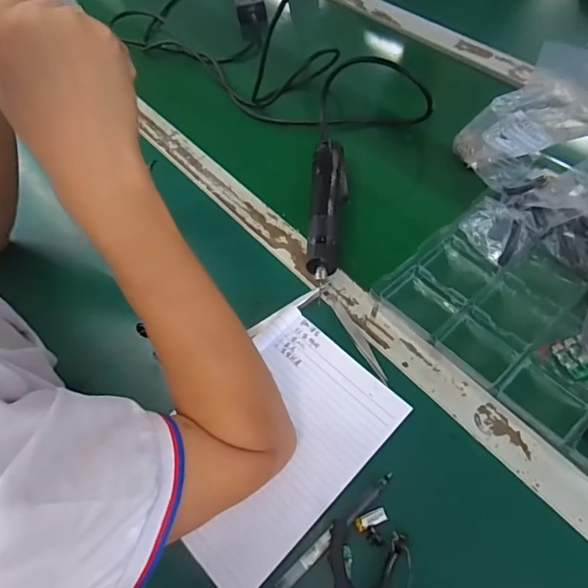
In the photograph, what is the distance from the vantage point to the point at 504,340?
1.441 ft

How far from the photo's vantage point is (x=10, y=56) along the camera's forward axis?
251mm

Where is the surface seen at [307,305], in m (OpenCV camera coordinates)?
(0.015, 0.012, 0.467)

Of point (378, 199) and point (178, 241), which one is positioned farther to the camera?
point (378, 199)

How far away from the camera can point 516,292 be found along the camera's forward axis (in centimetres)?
46.8

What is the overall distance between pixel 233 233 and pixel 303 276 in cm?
11.3

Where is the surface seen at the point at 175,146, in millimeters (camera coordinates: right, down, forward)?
(-166, -209, 668)

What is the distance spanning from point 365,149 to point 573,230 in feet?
1.021

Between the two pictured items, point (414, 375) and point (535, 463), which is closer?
point (535, 463)

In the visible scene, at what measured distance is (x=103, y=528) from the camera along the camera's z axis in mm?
223

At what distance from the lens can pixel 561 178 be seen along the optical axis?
1.725ft

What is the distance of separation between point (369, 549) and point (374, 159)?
0.513 metres

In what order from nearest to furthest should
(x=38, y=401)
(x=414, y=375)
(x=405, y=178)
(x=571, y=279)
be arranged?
1. (x=38, y=401)
2. (x=414, y=375)
3. (x=571, y=279)
4. (x=405, y=178)

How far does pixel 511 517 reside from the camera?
35.5cm

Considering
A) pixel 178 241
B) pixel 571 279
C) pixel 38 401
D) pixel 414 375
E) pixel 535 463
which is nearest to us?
pixel 38 401

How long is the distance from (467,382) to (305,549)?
20.2 centimetres

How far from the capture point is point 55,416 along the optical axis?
0.758ft

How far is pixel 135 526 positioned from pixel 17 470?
0.240 ft

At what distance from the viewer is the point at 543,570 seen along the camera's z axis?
0.332 meters

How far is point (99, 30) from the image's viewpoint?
25.9 centimetres

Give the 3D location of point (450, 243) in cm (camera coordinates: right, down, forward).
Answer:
(17.8, -5.6, 50.6)

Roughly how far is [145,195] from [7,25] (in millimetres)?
103

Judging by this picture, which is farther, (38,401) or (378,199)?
(378,199)
